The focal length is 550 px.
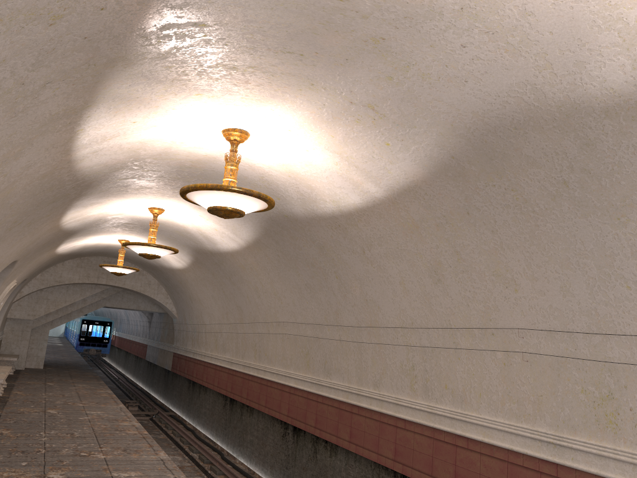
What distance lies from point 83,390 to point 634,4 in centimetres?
1517

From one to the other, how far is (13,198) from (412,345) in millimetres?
4955

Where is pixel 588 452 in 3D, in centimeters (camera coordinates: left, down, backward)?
(-233, 184, -477)

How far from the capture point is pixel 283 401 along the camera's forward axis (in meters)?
10.7

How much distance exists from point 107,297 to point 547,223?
19186 millimetres

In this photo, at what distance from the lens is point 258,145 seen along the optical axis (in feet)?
20.7

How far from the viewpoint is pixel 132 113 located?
5000mm

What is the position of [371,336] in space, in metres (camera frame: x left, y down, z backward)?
(-0.77, 1.41, -8.01)

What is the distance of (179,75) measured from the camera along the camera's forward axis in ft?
14.4

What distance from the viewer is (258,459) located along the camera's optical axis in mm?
11689

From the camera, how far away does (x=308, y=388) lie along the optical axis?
32.2 ft

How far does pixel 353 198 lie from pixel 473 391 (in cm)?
259

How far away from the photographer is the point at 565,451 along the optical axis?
499cm

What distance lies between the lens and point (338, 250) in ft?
26.0

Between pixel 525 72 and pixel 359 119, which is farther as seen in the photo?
pixel 359 119

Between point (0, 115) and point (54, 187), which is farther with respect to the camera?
point (54, 187)

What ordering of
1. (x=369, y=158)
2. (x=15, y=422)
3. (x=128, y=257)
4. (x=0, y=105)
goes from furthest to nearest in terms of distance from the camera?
(x=128, y=257), (x=15, y=422), (x=369, y=158), (x=0, y=105)

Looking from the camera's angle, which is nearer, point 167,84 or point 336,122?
point 167,84

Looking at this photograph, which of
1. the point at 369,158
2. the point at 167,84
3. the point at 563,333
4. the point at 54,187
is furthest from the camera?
the point at 54,187

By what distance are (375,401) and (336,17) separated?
18.7ft

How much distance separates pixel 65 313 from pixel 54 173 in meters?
15.3

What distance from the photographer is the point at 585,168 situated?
4.14 m

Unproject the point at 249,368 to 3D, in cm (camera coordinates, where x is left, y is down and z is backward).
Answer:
(158, 299, -1270)
